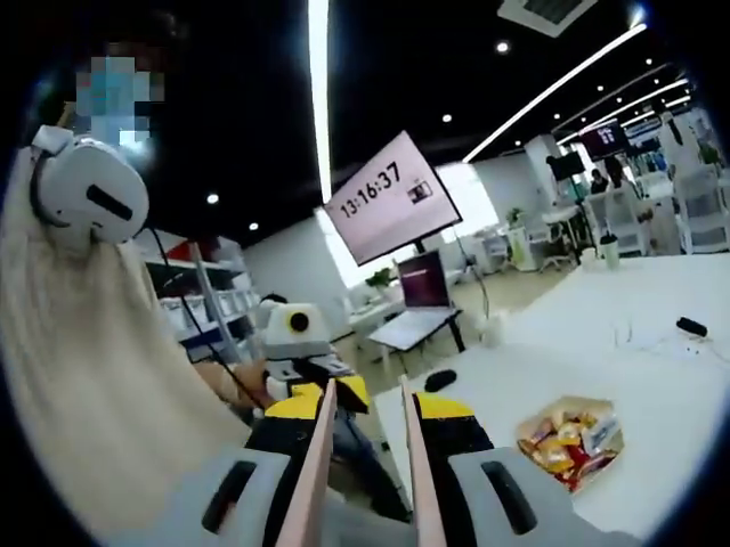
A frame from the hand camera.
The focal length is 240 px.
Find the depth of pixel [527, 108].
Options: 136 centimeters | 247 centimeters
247 centimeters
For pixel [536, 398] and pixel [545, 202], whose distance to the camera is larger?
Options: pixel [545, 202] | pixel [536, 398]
pixel [545, 202]
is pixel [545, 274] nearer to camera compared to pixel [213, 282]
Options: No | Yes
No
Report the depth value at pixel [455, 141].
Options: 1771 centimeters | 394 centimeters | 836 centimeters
394 centimeters
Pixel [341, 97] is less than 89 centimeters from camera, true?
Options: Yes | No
No
